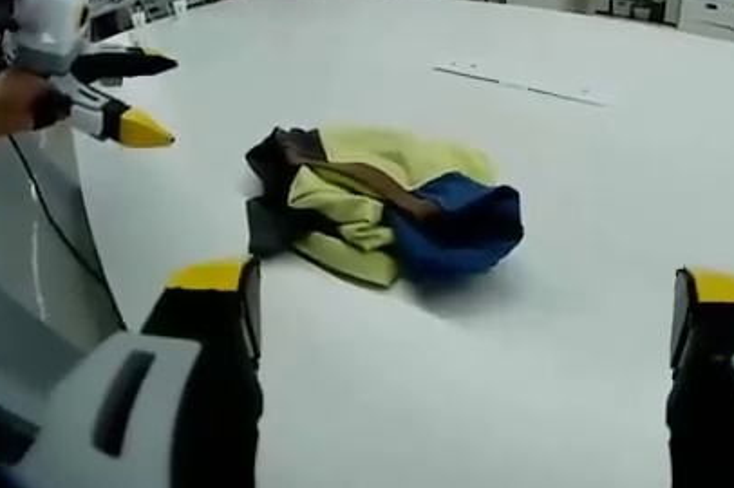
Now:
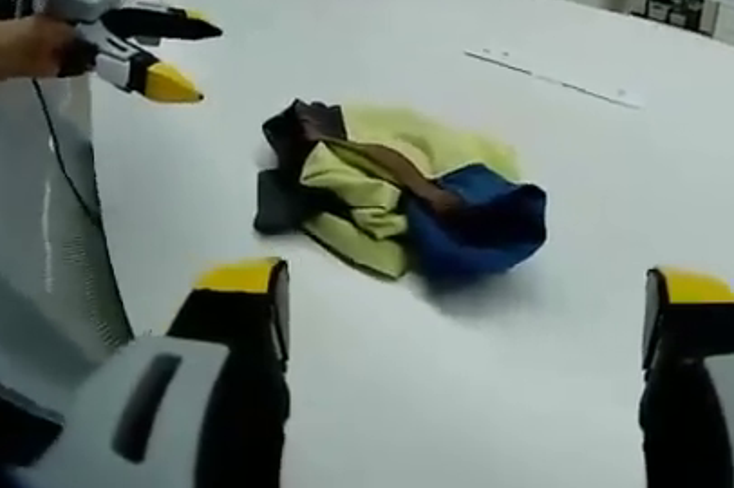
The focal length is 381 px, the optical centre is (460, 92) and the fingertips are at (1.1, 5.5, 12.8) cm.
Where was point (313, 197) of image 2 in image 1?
[301, 218]
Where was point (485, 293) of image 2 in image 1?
[471, 293]
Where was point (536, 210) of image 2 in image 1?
[510, 210]
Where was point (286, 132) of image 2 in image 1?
[269, 159]
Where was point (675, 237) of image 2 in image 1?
[653, 226]
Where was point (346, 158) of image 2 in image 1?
[328, 178]
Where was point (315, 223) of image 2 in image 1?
[305, 242]
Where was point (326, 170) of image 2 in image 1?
[311, 191]
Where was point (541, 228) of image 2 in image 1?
[517, 226]
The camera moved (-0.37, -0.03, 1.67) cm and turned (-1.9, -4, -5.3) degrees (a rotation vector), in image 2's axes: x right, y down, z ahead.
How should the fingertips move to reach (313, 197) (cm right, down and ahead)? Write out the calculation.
Same point in image 1: (301, 218)
Lens distortion: too large to triangulate
Depth ≈ 26.7 cm
Right of the camera ≈ -11.2 cm
Down from the camera ≈ 8.0 cm
Offset = (right, down, depth) - fingertips = (-11.2, 8.0, 26.7) - (1.1, 5.5, 12.8) = (-12.3, 2.5, 13.9) cm
Between the fingers? no
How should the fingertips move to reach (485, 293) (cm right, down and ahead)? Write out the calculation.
Same point in image 1: (471, 293)
Lens distortion: noticeable, but triangulation still works here
Corrected for the turn = (471, 293) rotated by (1.9, 4, 5.3) degrees = (479, 279)
Shift in y = 279 - 293 = -14 px
Pixels from centre = 279 - 92 = 187 px
Depth = (focal length · move down - pixels from centre · move ahead) / shift = (381 · (-0.03) - 187 · 1.67) / (-14) = (-11.43 - 312.29) / (-14) = -323.72 / (-14) = 23.1 cm
Right of the camera ≈ 1.7 cm
Down from the camera ≈ 13.6 cm
Offset = (right, down, depth) - fingertips = (1.7, 13.6, 23.1) - (1.1, 5.5, 12.8) = (0.6, 8.1, 10.3) cm
Between the fingers? no
